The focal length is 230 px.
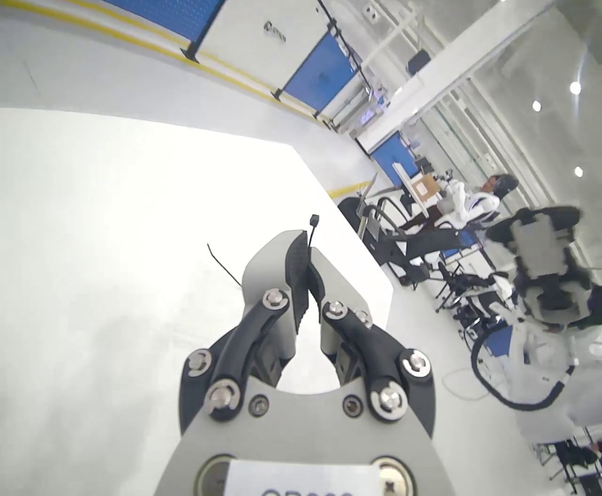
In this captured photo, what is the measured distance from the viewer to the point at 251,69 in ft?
7.83

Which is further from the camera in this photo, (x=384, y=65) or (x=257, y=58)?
(x=384, y=65)

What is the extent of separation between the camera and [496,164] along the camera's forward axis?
4.72 metres

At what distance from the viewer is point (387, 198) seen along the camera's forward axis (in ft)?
5.16

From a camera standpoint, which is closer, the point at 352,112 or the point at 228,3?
the point at 228,3

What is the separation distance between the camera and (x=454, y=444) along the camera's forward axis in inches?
74.00

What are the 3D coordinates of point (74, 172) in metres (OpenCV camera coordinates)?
(-0.245, -0.080, 0.221)

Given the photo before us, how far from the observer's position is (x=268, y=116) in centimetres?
250.9

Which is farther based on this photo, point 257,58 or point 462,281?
point 462,281

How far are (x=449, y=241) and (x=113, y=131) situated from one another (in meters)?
1.41

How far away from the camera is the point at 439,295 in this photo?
135.95 inches

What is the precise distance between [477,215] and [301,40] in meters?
2.70

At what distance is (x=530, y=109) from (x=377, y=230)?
5256 mm

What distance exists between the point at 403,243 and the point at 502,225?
1.53 meters

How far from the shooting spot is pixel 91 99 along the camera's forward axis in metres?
0.99

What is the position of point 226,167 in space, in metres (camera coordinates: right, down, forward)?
(-0.154, -0.154, 0.425)

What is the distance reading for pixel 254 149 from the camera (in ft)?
1.78

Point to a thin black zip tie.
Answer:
(314, 219)
